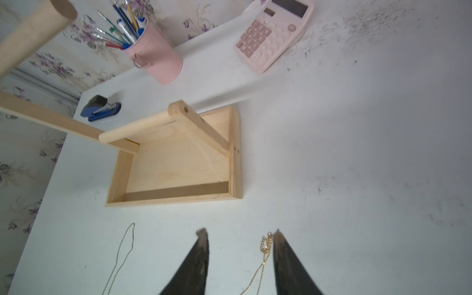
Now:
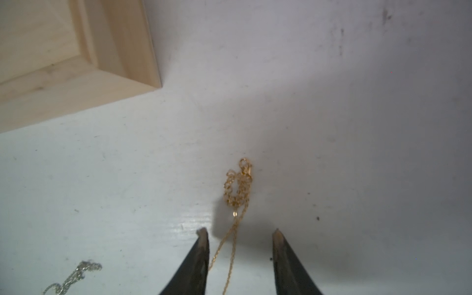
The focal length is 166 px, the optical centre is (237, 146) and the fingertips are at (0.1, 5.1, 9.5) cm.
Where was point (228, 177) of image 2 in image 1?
[262, 239]
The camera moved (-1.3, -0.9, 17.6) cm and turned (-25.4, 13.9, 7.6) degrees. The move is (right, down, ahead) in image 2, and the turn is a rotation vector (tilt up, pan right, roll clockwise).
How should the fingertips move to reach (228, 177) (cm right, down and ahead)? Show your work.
Match in image 1: (262, 239)
Lens distortion: small, but non-square pixels can throw off triangulation
Depth ~ 9.9 cm
Right of the camera = (x - centre x) * depth / focal length = (228 - 237) * 9.9 / 166 = -0.5 cm
Down from the camera = (y - centre y) * depth / focal length = (177 - 146) * 9.9 / 166 = 1.8 cm
Offset = (right, down, depth) - fingertips = (-0.5, 1.8, 9.9) - (0.1, 5.1, 9.5) = (-0.6, -3.3, 0.4) cm
Would the fingertips close on that exact spot? no
